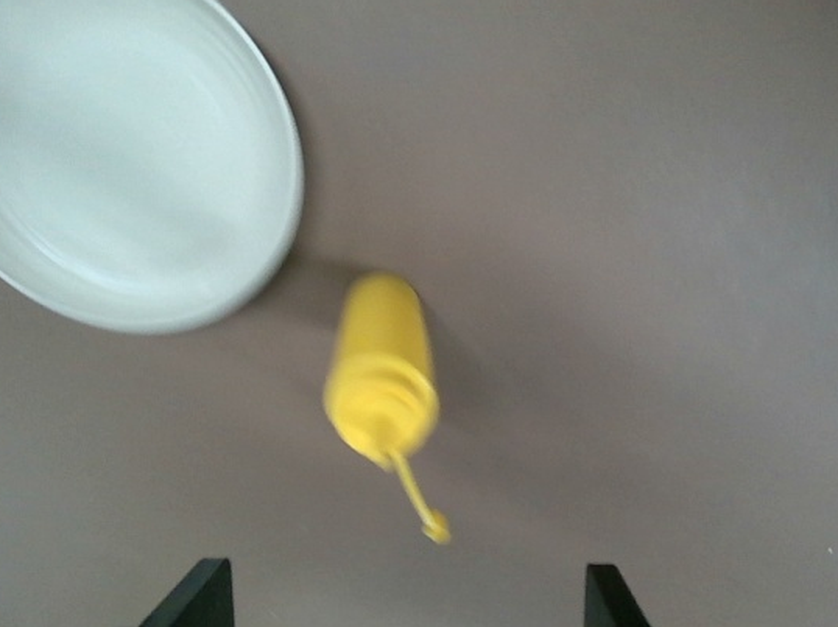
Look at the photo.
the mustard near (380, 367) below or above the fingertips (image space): above
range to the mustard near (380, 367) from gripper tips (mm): 139
